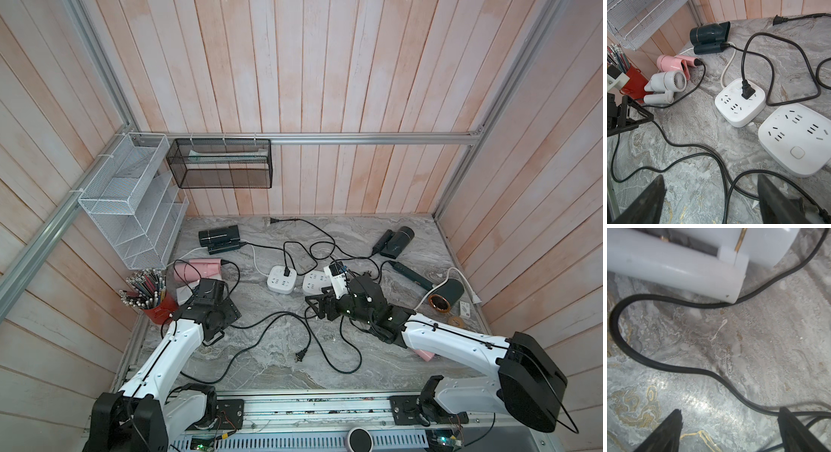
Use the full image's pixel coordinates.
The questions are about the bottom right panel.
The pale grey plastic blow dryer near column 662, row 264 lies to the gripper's left.
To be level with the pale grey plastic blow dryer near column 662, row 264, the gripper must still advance 5 centimetres.
